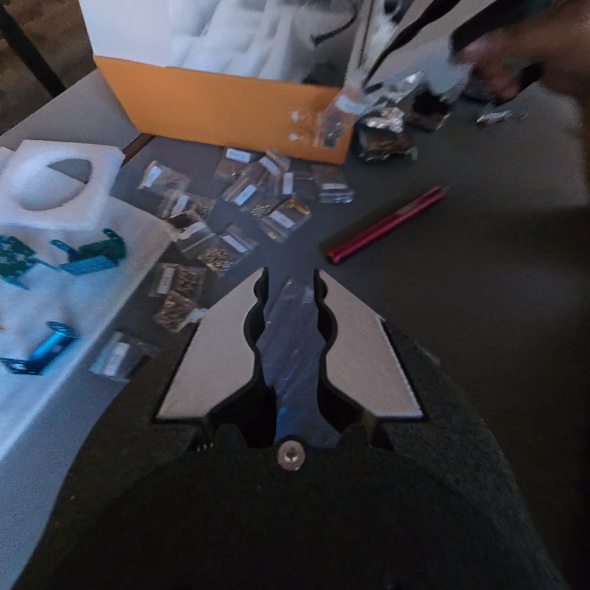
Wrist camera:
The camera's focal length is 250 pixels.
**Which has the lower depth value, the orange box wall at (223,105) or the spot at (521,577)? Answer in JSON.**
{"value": "spot at (521,577)"}

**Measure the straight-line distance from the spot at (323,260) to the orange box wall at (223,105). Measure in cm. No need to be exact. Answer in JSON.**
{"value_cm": 21}

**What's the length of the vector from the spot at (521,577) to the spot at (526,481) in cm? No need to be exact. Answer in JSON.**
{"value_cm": 27}

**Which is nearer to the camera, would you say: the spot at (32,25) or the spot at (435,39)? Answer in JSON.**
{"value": "spot at (435,39)"}

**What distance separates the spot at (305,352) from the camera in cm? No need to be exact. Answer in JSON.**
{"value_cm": 24}

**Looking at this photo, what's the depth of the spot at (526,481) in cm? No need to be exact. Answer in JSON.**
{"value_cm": 21}

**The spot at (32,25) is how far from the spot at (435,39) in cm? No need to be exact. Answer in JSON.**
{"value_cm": 295}

